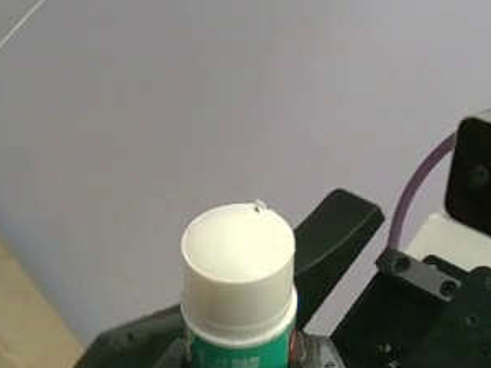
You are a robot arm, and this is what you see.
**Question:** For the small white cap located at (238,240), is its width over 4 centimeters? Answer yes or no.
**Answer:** No.

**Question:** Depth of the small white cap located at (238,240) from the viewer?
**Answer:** 10.9 centimeters.

